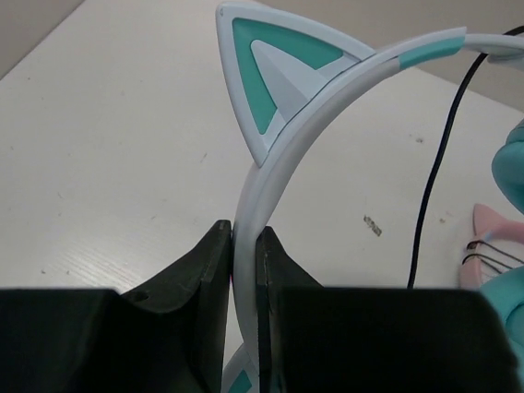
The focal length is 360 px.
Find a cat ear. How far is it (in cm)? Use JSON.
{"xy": [281, 56], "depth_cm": 11.8}
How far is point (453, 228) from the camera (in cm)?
48.3
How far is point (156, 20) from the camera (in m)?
0.582
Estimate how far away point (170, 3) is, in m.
0.604
